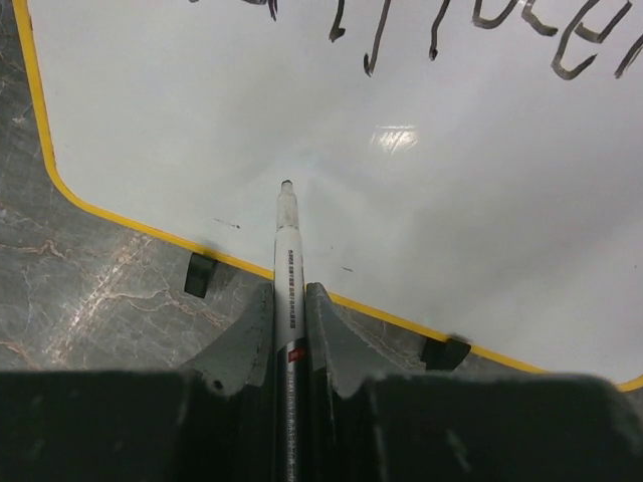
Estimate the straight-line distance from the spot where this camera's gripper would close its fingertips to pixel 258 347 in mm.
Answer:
63

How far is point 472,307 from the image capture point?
234mm

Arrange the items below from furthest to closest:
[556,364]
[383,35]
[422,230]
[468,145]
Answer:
[556,364]
[422,230]
[468,145]
[383,35]

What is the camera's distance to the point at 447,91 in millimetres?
163

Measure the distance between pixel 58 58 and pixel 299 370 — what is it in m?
0.19

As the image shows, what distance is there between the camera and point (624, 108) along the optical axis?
15.4cm

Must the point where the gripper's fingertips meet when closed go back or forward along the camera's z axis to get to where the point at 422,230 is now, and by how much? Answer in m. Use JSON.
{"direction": "forward", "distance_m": 0.058}

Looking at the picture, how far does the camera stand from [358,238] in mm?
218

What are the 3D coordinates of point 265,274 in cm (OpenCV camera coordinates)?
(-3.3, 2.0, 25.1)

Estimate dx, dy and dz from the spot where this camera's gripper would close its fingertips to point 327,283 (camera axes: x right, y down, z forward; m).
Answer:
(0.013, 0.006, 0.096)

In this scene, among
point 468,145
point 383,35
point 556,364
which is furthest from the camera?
point 556,364

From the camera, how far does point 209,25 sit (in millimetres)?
164

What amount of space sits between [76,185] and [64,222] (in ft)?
0.13

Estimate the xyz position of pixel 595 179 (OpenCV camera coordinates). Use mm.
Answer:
(106, -24, 173)

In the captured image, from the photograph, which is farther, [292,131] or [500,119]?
[292,131]

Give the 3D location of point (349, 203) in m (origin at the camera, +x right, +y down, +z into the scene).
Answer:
(0.013, -0.018, 0.206)

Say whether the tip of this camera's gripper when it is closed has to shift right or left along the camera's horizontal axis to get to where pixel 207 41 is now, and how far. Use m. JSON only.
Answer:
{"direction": "left", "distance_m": 0.035}

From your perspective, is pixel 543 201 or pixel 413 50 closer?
pixel 413 50

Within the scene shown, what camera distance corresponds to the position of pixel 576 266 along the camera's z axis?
20.2 cm

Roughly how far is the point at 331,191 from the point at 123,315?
6.22 inches

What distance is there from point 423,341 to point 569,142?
15.3 centimetres

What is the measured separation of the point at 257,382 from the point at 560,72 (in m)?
0.15

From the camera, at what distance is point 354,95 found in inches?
6.74

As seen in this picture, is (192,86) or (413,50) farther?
(192,86)

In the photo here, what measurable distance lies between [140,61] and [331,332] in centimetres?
15.0

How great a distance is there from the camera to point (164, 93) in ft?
0.61

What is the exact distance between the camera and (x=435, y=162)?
182 millimetres
